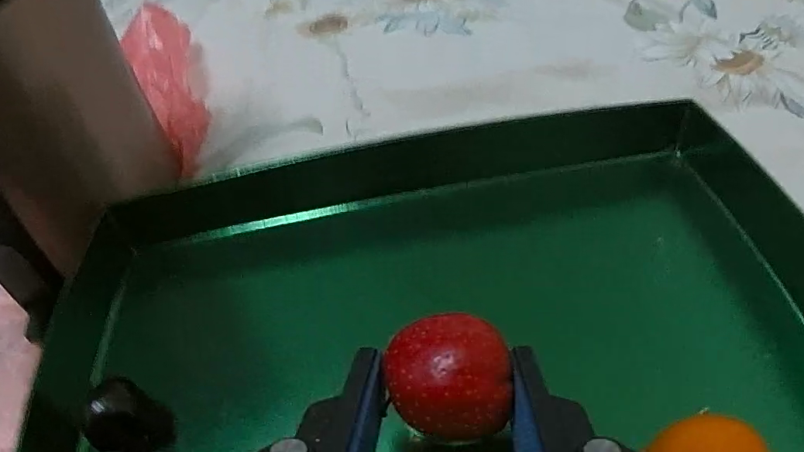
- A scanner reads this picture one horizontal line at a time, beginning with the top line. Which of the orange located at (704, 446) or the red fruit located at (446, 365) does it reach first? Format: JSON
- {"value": "the red fruit"}
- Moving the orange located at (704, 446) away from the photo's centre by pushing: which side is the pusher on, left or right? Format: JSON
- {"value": "left"}
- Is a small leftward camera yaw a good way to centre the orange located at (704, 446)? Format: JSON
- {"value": "no"}
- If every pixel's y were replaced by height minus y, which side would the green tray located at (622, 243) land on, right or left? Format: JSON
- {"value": "right"}
